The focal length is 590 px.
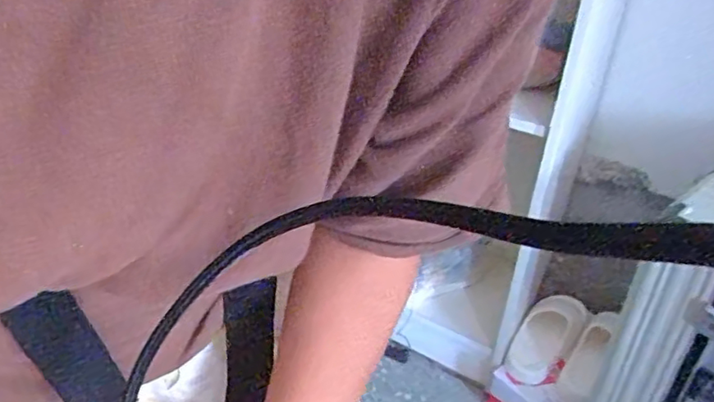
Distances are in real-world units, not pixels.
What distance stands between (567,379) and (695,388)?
1.104 feet

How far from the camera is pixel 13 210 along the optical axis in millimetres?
190

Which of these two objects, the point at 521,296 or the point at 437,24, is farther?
the point at 521,296

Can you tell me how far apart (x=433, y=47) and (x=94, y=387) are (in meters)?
0.248

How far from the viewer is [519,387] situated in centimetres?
117.5

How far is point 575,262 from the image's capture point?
4.241 ft

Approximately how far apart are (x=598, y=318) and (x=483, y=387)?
28.0 centimetres

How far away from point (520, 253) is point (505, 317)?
141mm

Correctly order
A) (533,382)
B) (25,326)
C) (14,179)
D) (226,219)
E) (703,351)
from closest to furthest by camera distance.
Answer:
(14,179) < (226,219) < (25,326) < (703,351) < (533,382)

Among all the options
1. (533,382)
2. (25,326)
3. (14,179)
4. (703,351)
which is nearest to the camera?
(14,179)

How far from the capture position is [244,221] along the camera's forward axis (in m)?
0.252

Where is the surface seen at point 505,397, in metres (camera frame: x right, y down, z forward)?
(0.304, 0.401, 1.206)

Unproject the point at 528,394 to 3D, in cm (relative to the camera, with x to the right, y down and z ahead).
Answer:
(33.6, 37.9, 115.9)

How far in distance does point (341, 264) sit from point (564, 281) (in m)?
1.126

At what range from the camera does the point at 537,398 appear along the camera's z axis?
1.146m

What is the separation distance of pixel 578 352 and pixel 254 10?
1169 mm

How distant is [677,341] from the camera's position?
2.751 ft

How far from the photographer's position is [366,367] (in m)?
0.346

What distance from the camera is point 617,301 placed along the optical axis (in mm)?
1193

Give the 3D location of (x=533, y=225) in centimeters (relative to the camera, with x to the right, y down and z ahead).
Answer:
(3.5, 0.5, 11.7)

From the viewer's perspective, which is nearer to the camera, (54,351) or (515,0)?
(515,0)

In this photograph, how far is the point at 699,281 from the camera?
0.767 metres
